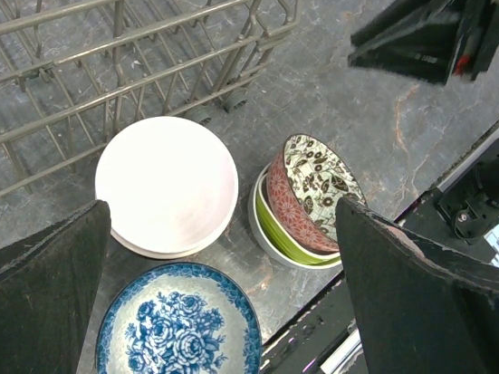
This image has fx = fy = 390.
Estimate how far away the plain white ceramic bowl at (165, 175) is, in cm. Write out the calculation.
True span ≈ 11.3 cm
Edges: (139, 121), (197, 251)
Span in the image = √((197 − 139)² + (251 − 121)²) = 142 px
Distance from the camera = focal length × true span ÷ span in the image = 390 × 11.3 ÷ 142 = 31.0 cm
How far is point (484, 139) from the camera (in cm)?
58.1
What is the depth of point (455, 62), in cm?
29.0
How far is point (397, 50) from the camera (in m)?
0.309
